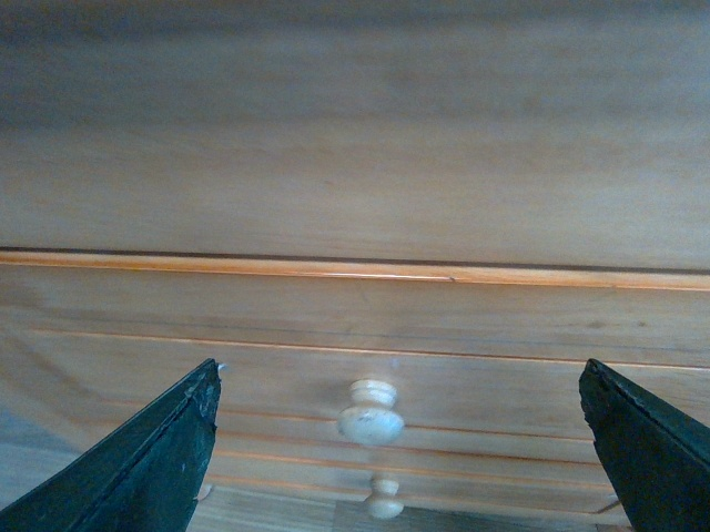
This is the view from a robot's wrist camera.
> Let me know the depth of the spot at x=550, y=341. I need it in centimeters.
Its depth is about 12.8 centimeters.
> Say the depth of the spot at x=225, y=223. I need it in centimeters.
Its depth is about 10.5 centimeters.
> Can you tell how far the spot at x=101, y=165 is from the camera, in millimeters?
That's 94 millimeters.
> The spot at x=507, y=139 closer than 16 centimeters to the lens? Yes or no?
yes
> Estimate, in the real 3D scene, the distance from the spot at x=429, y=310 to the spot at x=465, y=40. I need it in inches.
roughly 2.9 inches
